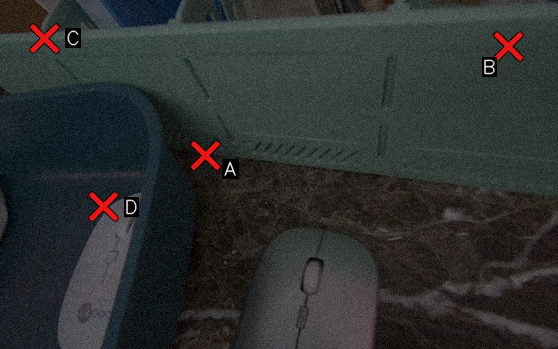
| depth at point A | 8.3 in. |
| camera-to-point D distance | 8.2 in. |
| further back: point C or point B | Point C. |
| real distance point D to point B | 8.7 in. |
